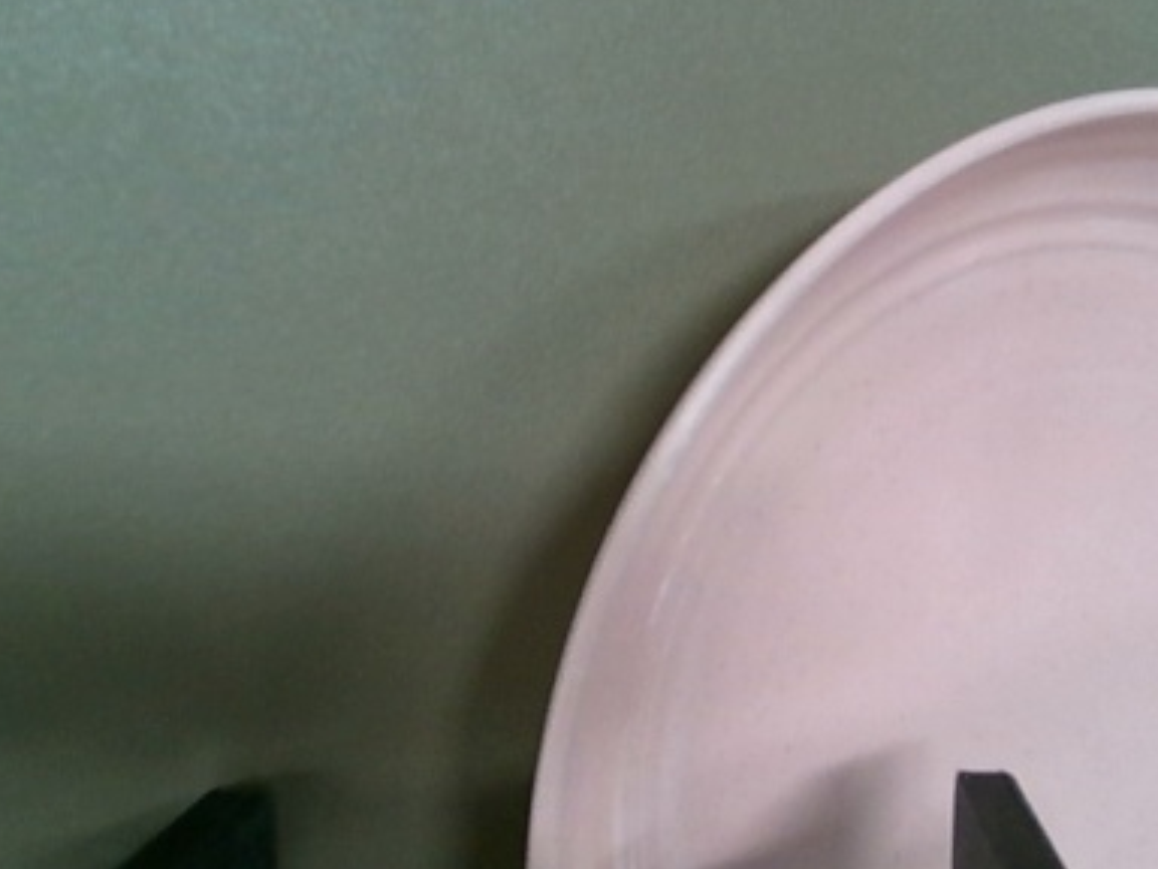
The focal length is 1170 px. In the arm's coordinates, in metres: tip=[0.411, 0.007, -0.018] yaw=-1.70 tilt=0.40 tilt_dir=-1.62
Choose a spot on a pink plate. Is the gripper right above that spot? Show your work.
Pink plate: pixel (1141, 472)
Going straight down, the gripper lands at: (611, 799)
Gap right in the picture ≈ 0.087 m
Gap up in the picture ≈ 0.041 m
Picture right, in the arm's axes = (cos(yaw), sin(yaw)) = (cos(-1.70), sin(-1.70)) = (-0.129, -0.992)
Picture up, in the arm's axes = (-sin(yaw), cos(yaw)) = (0.992, -0.129)
Move = gap right × picture right + gap up × picture up = 0.087 × (-0.129, -0.992) + 0.041 × (0.992, -0.129) = (0.029, -0.092) m
New position = tip + move = (0.411, 0.007) + (0.029, -0.092) = (0.440, -0.085) m
Distance to move = √(0.029² + (-0.092)²) = 0.096 m
Lined up (within 0.02 m)? 0.096 ≥ 0.02, so no
